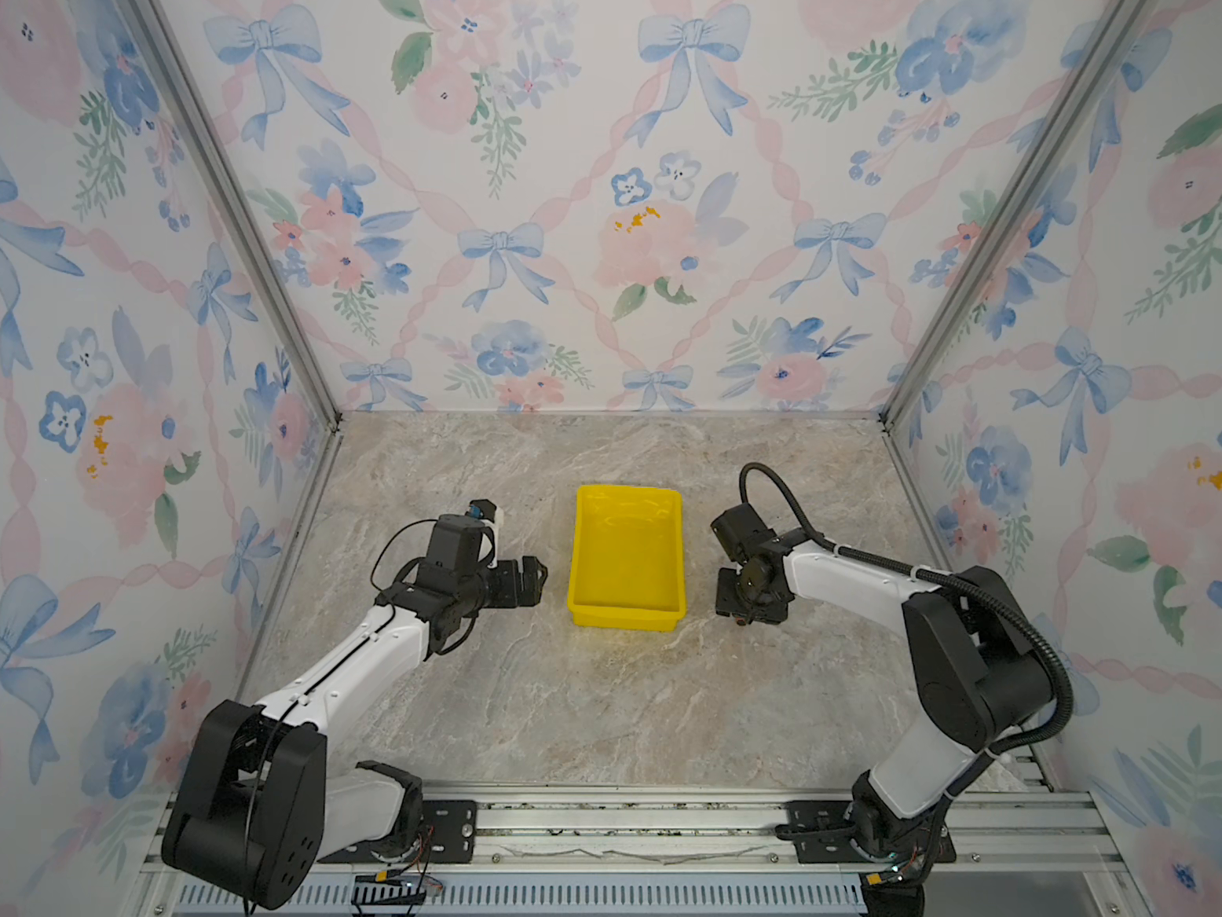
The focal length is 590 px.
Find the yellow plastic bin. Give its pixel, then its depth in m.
(627, 575), 0.994 m
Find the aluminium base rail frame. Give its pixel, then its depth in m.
(795, 844), 0.746 m
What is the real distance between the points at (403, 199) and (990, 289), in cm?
96.8
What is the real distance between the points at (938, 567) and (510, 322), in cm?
88.1
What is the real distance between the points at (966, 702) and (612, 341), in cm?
82.7
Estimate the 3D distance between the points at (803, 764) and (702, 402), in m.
0.711
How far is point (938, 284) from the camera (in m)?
1.024
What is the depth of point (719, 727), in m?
0.843
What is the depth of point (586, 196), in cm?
91.7
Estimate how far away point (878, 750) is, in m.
0.822
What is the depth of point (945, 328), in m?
1.049
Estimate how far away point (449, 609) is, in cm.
64.2
